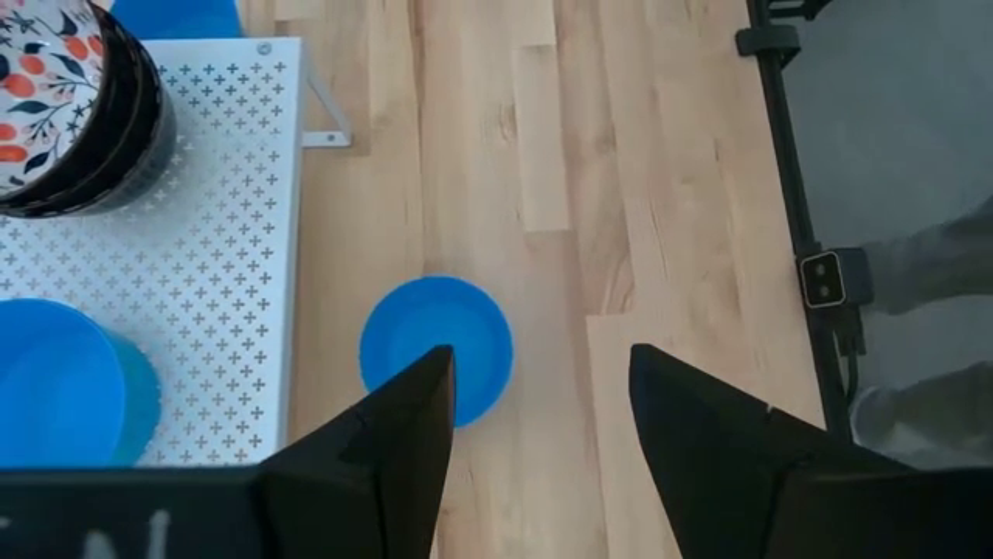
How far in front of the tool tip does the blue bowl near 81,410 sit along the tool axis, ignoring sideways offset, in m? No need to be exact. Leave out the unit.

0.15

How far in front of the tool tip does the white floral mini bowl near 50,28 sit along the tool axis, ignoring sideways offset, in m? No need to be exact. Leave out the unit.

0.21

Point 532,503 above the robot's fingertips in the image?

no

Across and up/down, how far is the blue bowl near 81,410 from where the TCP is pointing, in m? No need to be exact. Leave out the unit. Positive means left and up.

[0.26, -0.12]

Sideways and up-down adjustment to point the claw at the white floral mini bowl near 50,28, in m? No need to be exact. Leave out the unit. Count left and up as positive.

[0.26, 0.09]

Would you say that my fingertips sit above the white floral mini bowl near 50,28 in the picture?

no

